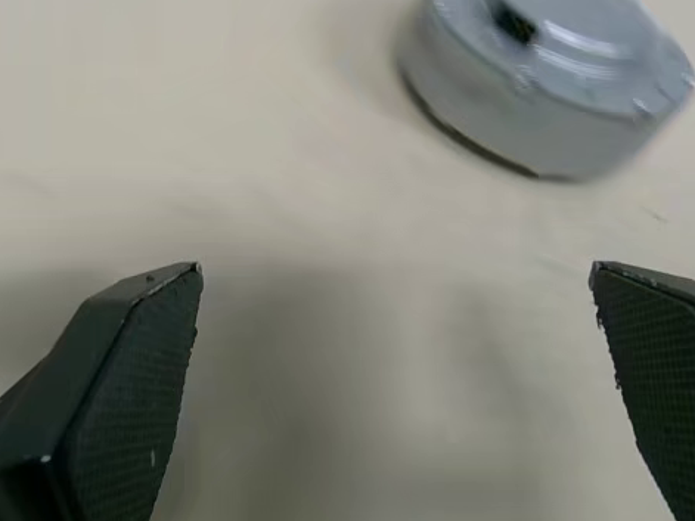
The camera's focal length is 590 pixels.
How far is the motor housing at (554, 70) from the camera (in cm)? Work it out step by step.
Physical size ~ 7.7 cm
Edge pixels: (416, 1), (664, 125)
Size in pixels = sqrt((664 - 416)**2 + (125 - 1)**2) = 277 px
Distance from the camera = focal length * physical size / size in pixels = 590 * 7.7 / 277 = 16.4 cm
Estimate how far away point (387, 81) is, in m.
0.180
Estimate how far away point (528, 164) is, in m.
0.165
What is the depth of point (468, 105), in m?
0.160
